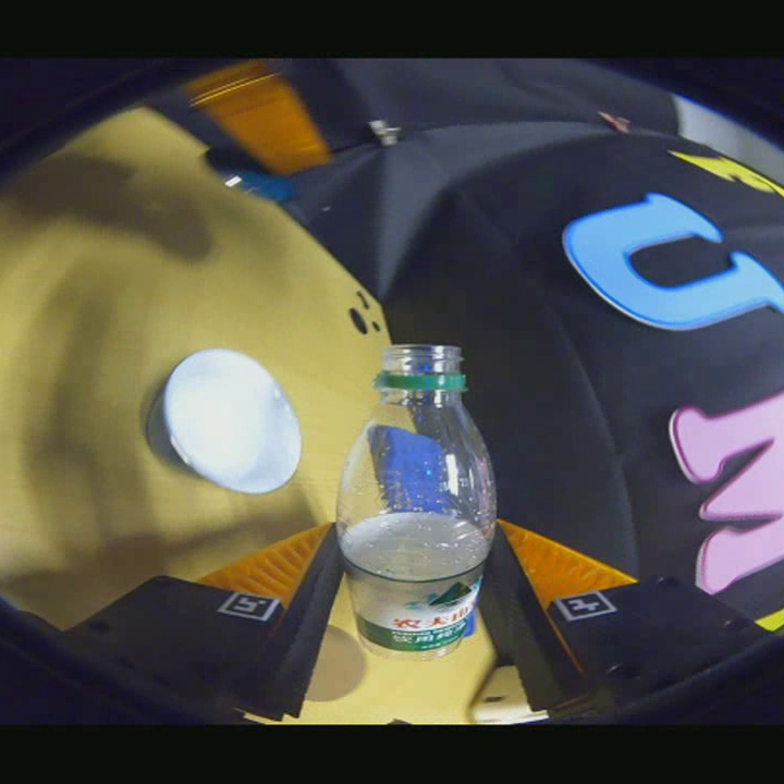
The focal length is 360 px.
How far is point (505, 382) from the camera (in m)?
0.606
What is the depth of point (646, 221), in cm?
45.8
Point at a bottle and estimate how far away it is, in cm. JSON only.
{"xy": [416, 499], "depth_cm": 11.4}
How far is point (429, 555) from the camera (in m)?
0.113
